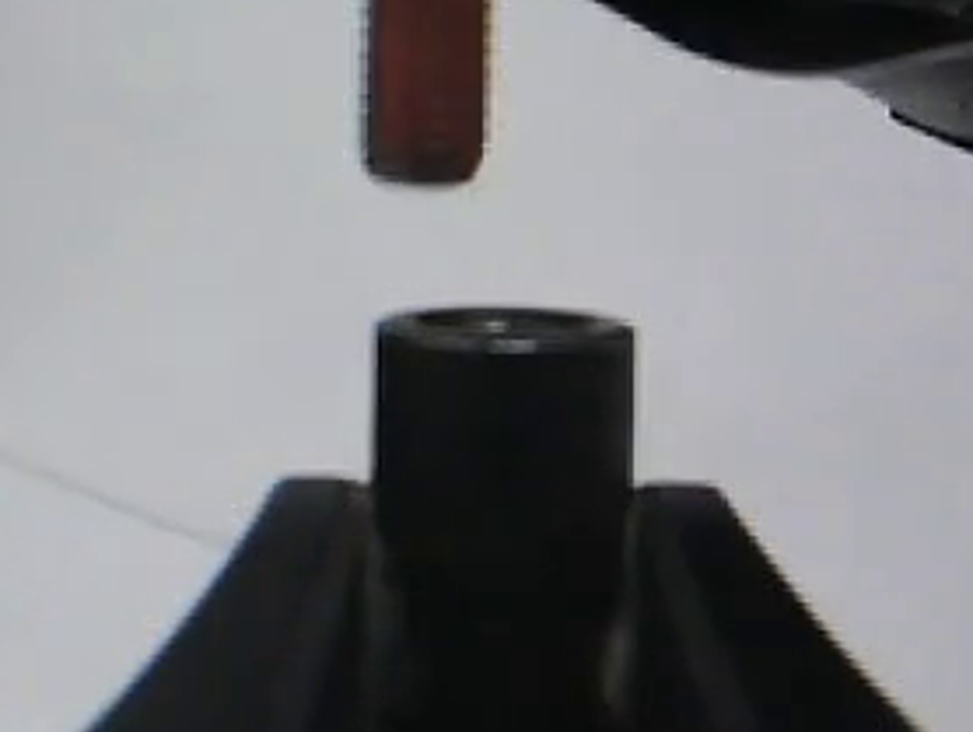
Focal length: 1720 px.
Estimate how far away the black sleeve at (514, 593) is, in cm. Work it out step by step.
Actual size ≈ 1.5 cm
Edge pixels: (383, 590), (621, 596)
Apparent size = sqrt((621 - 383)^2 + (596 - 590)^2) = 238 px
Distance from the camera = focal length * actual size / apparent size = 1720 * 1.5 / 238 = 10.8 cm
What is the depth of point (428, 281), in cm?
72.5
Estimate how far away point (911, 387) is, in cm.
66.6
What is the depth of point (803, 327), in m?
0.68
